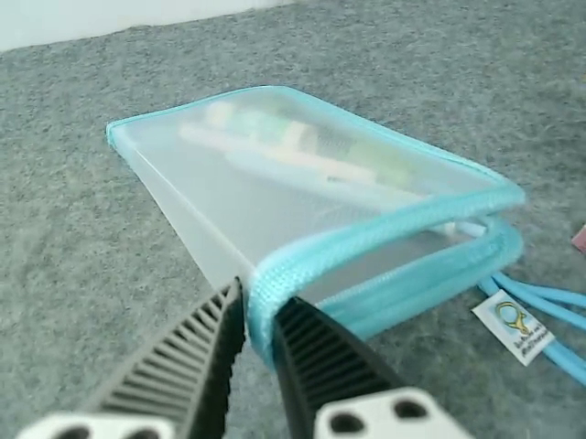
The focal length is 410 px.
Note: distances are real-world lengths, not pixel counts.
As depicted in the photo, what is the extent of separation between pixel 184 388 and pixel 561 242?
7.42 inches

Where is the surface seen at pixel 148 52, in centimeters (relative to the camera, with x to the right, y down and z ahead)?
(-11.3, -13.4, 33.0)

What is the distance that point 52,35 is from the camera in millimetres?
355

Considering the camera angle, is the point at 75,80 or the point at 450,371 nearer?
the point at 450,371

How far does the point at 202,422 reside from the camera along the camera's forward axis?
8.0 centimetres

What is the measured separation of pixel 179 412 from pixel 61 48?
361mm

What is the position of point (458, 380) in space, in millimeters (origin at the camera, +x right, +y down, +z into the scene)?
(68, 65, 170)

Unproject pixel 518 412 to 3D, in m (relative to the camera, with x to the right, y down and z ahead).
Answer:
(0.088, 0.074, 0.161)

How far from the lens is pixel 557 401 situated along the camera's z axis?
16.1cm

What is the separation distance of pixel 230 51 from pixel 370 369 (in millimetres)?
298

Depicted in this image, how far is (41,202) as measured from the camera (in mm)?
249

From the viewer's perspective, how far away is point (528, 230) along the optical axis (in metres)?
0.201

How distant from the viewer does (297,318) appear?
106mm

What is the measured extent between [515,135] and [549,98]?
3.9 centimetres

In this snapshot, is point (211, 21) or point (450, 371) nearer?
point (450, 371)

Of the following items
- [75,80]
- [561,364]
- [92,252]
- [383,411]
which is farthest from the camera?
[75,80]

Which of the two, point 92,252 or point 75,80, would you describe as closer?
point 92,252

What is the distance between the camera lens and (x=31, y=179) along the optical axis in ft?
0.853

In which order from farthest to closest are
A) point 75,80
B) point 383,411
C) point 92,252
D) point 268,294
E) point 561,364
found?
point 75,80, point 92,252, point 561,364, point 268,294, point 383,411

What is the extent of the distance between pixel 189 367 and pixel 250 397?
0.325 ft

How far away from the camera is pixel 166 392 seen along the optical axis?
8.1 centimetres

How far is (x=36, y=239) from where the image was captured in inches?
9.21

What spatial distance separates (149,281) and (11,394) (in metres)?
0.077
